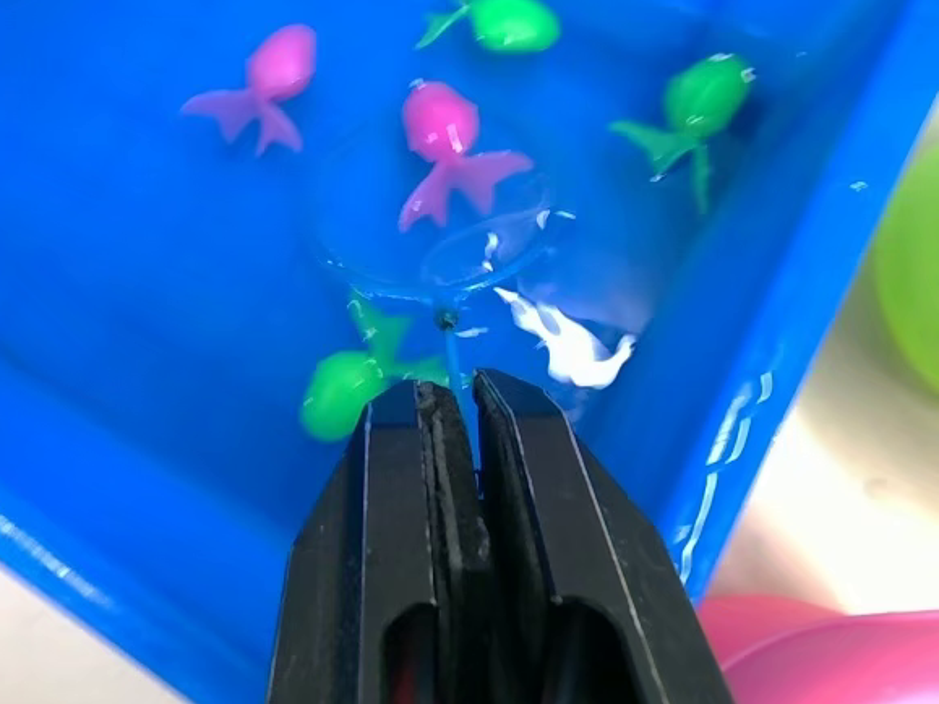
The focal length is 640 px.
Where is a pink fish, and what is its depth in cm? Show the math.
Position in the image: (281, 67)
Edges: (247, 70), (300, 138)
Span in pixels = √((300 − 247)² + (138 − 70)²) = 86 px
Actual span ≈ 2.5 cm
Depth = focal length × actual span / span in pixels = 640 × 2.5 / 86 = 18.6 cm
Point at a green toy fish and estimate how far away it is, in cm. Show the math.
Position in the image: (706, 93)
Edges: (655, 171), (753, 74)
Span in pixels = √((753 − 655)² + (171 − 74)²) = 138 px
Actual span ≈ 3.6 cm
Depth = focal length × actual span / span in pixels = 640 × 3.6 / 138 = 16.7 cm
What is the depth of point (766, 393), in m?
0.092
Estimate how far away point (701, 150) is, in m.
0.166
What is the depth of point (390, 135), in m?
0.177
